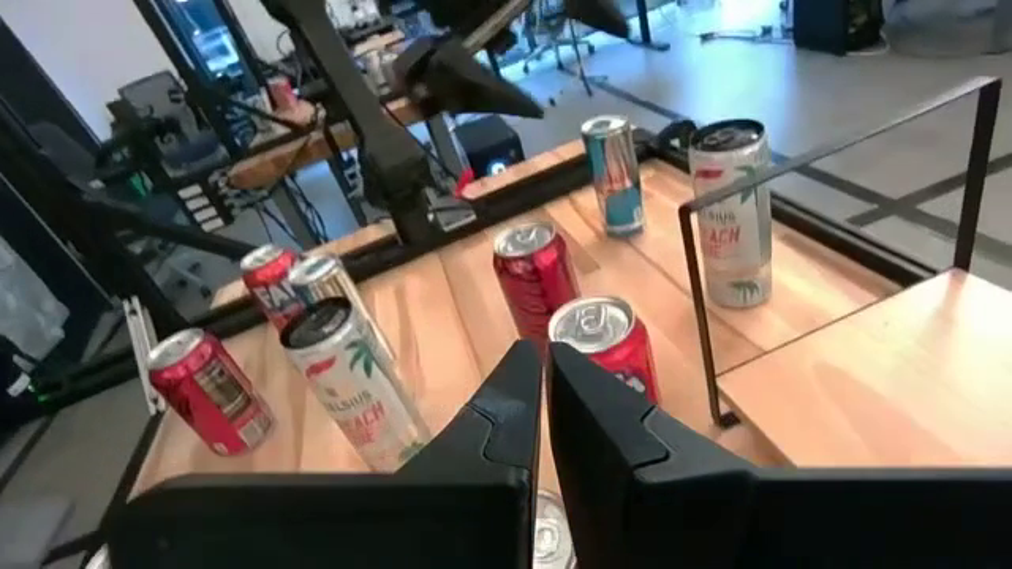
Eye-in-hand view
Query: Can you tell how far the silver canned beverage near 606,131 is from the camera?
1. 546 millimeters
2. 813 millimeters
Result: 1.
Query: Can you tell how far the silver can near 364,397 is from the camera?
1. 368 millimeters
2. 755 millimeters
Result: 1.
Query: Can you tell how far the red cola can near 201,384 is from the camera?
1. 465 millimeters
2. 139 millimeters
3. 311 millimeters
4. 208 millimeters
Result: 1.
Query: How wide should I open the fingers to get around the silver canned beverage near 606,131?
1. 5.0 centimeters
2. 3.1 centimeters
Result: 1.
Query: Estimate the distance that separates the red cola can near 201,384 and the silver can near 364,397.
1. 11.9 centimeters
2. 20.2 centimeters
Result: 2.
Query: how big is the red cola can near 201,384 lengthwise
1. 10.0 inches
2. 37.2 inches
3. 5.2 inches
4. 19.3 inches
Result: 3.
